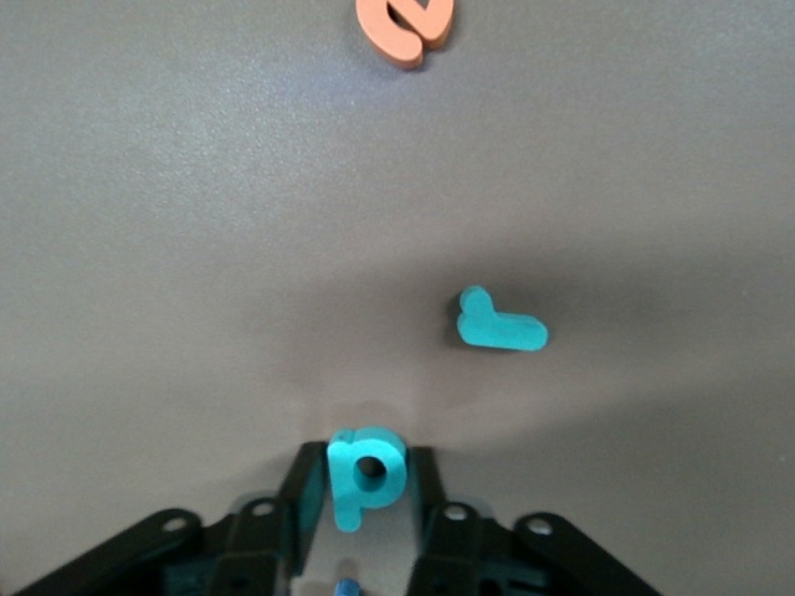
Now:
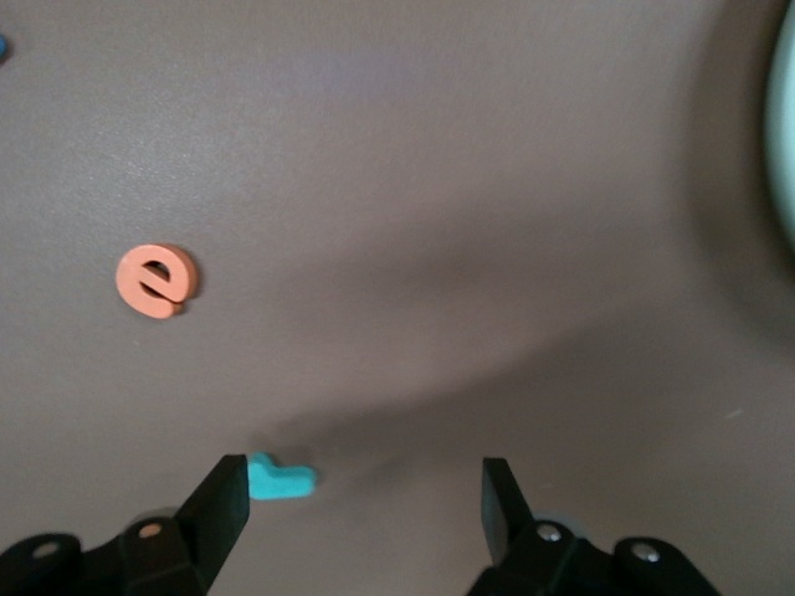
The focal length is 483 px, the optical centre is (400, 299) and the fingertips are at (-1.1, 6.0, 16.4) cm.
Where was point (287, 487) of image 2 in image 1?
[511, 334]
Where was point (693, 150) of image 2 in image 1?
out of view
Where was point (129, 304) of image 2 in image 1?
[366, 32]
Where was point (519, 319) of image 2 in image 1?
out of view
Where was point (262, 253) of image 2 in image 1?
out of view
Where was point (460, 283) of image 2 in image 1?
out of view
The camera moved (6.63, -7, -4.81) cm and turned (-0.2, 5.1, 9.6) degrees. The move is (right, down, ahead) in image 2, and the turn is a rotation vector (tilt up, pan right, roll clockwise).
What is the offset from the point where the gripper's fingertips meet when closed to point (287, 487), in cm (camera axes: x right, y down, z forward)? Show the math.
Match in image 1: (511, 334)
Lens distortion: small
Corrected for the turn = (511, 334) rotated by (0.2, -5.1, -9.6) degrees = (471, 317)
Disparity in x = 471 - 287 = 184 px
Pixels from centre = 471 - 400 = 71 px
Depth = (focal length · move right - pixels from centre · move ahead) / disparity = (483 · 6.63 - 71 · (-4.81)) / 184 = (3202.29 - (-341.51)) / 184 = 3543.8 / 184 = 19.3 cm
Right of the camera = (x - centre x) · depth / focal length = (287 - 400) · 19.3 / 483 = -4.5 cm
Down from the camera = (y - centre y) · depth / focal length = (487 - 299) · 19.3 / 483 = 7.5 cm
Offset = (right, down, depth) - fingertips = (-4.5, 7.5, 19.3) - (-1.1, 6.0, 16.4) = (-3.4, 1.5, 2.9) cm
Between the fingers? no
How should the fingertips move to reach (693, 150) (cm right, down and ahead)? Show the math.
Match in image 1: out of view, so can't triangulate
Depth ≈ 18.4 cm
Right of the camera ≈ 11.3 cm
Down from the camera ≈ -5.8 cm
Offset = (right, down, depth) - fingertips = (11.3, -5.8, 18.4) - (-1.1, 6.0, 16.4) = (12.4, -11.8, 2.0) cm
Between the fingers? no
